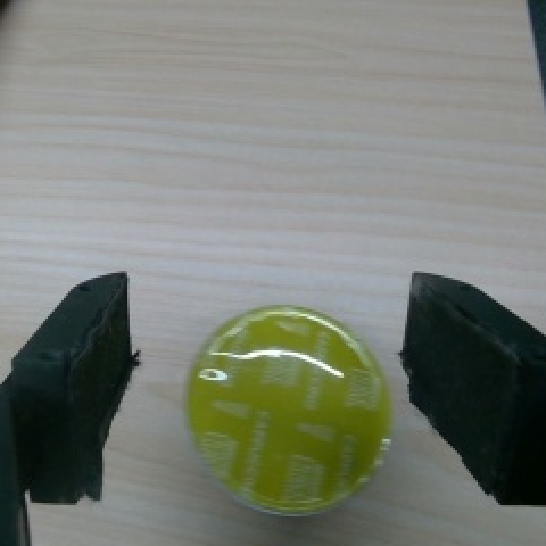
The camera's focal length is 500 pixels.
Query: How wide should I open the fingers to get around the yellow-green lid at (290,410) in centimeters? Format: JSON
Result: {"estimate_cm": 5}
